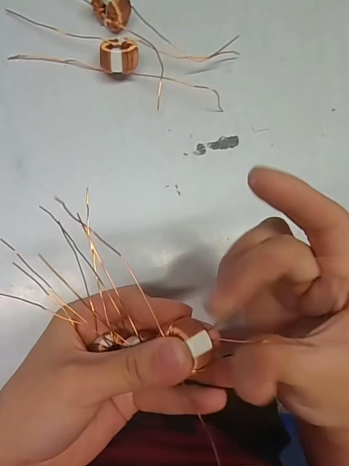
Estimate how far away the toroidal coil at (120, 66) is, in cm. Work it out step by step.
Edges: (4, 10), (237, 37)
Actual size: about 15.4 cm
Size in pixels = sqrt((237 - 4)^2 + (37 - 10)^2) = 235 px
Focal length: about 340 px
Distance from the camera = focal length * actual size / size in pixels = 340 * 15.4 / 235 = 22.3 cm
